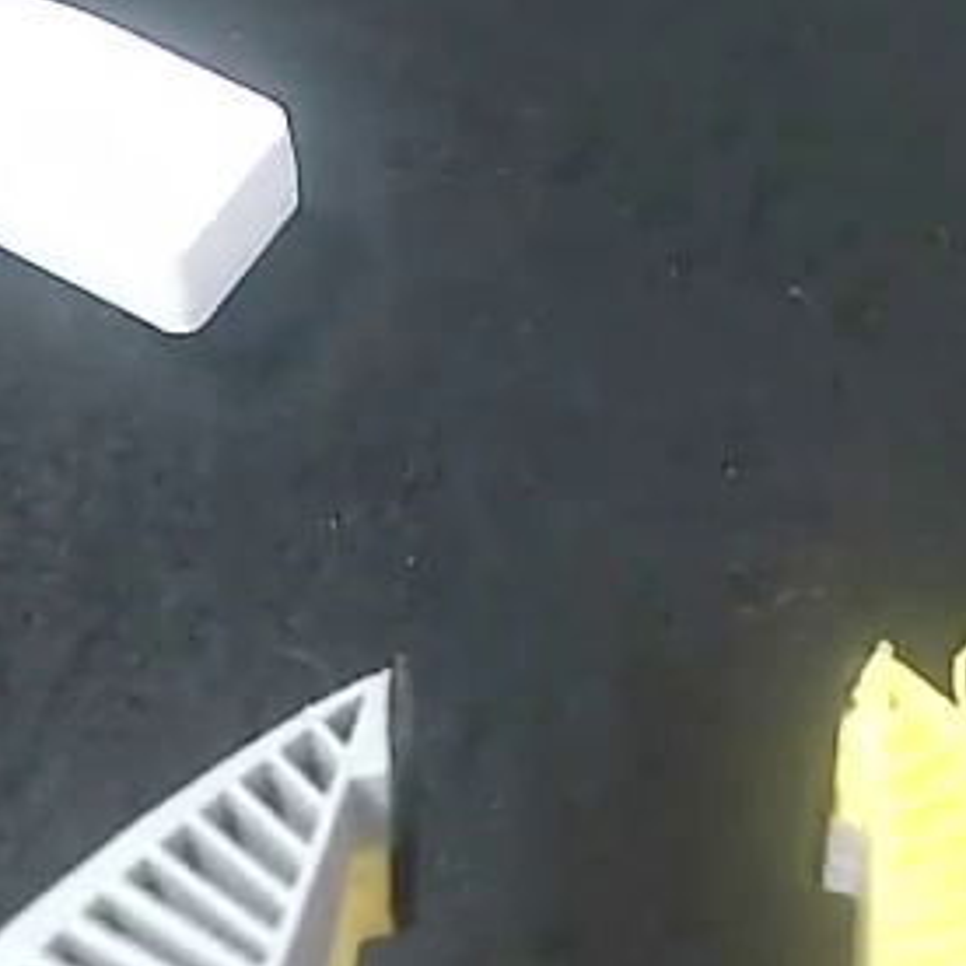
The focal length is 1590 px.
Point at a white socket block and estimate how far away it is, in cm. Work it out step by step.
Pixel: (85, 148)
Edges: (28, 257), (139, 35)
Apparent size = √((139 - 28)² + (257 - 35)²) = 248 px
Real size ≈ 3.3 cm
Distance from the camera = focal length · real size / apparent size = 1590 · 3.3 / 248 = 21.2 cm
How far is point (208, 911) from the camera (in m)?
0.09
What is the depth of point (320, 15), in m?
0.24
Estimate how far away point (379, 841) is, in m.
0.10
